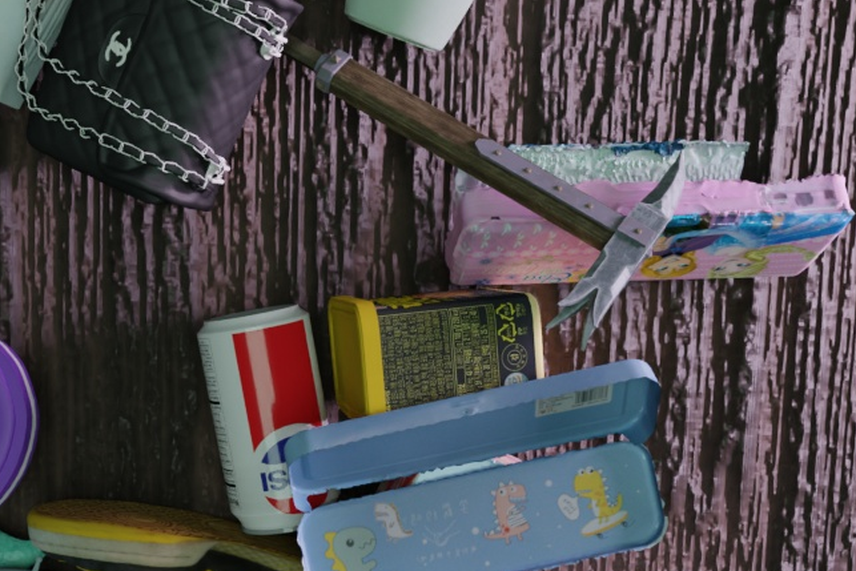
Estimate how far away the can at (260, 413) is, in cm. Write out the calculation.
Opposite edges: (252, 310), (292, 532)
Actual span ≈ 13.9 cm
Span in pixels = √((292 - 252)² + (532 - 310)²) = 226 px
Focal length ≈ 1220 px
Depth = focal length · actual span / span in pixels = 1220 · 13.9 / 226 = 75.0 cm
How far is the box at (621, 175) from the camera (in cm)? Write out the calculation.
Opposite edges: (450, 218), (851, 206)
Actual span ≈ 24.5 cm
Span in pixels = √((851 - 450)² + (218 - 206)²) = 401 px
Depth = focal length · actual span / span in pixels = 1220 · 24.5 / 401 = 74.5 cm
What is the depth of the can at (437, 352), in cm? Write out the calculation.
Opposite edges: (331, 358), (542, 340)
Actual span ≈ 12.6 cm
Span in pixels = √((542 - 331)² + (358 - 340)²) = 212 px
Depth = focal length · actual span / span in pixels = 1220 · 12.6 / 212 = 72.5 cm
